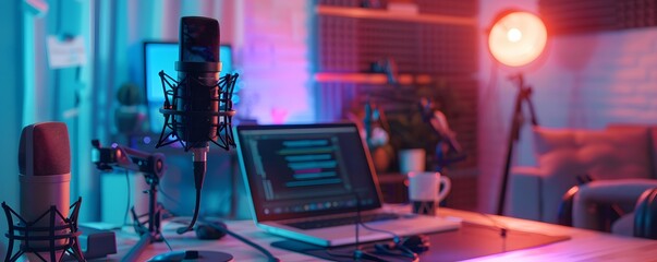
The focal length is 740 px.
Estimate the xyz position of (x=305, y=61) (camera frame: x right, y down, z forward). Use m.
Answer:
(-0.14, -0.42, 4.43)

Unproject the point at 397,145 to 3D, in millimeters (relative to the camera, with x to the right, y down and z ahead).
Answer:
(419, 90, 4508)

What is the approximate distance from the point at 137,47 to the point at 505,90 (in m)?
2.61

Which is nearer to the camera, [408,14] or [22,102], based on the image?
[22,102]

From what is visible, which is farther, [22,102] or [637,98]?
[637,98]

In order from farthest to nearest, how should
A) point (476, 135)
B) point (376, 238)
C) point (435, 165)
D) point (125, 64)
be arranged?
point (476, 135), point (125, 64), point (435, 165), point (376, 238)

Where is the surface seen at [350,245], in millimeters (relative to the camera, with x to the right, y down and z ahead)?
(49, 254, 1649)

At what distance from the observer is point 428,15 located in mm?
4887

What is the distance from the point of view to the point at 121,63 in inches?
137

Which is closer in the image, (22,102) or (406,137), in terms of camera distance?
(22,102)

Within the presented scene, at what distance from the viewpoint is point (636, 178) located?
149 inches

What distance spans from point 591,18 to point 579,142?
910 mm

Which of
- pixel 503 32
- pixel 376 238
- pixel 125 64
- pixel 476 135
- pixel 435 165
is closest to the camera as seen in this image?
pixel 376 238

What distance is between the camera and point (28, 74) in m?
2.40

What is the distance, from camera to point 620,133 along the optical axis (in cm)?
386

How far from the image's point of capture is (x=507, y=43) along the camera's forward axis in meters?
4.13

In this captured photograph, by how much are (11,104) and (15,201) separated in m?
0.19

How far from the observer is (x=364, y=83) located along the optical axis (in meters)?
4.60

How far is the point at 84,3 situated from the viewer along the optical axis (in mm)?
3156

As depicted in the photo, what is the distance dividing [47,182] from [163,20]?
2.51 meters

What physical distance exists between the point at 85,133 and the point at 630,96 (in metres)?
3.04

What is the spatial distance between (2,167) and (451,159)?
4.26 ft

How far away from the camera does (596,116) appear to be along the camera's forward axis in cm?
453
